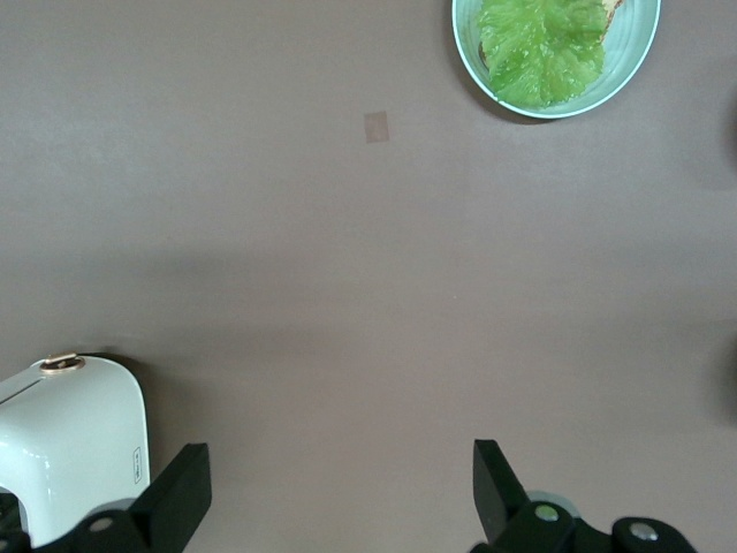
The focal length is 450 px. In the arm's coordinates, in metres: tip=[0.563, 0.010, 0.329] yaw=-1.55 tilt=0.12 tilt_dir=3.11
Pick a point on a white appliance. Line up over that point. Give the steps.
White appliance: at (73, 414)
Where the gripper would land: (364, 274)
Error right in the image ≈ -0.272 m
Error up in the image ≈ -0.105 m
Image right, in the arm's axes = (cos(yaw), sin(yaw)) = (cos(-1.55), sin(-1.55)) = (0.021, -1.000)
Image up, in the arm's axes = (-sin(yaw), cos(yaw)) = (1.000, 0.021)
Move = error right * image right + error up * image up = -0.272 * (0.021, -1.000) + (-0.105) * (1.000, 0.021) = (-0.111, 0.270) m
New position = tip + move = (0.563, 0.010) + (-0.111, 0.270) = (0.452, 0.280) m
Distance to move = sqrt((-0.111)^2 + 0.270^2) = 0.292 m
Lined up before moving (within 0.02 m)? 0.292 >= 0.02, so no
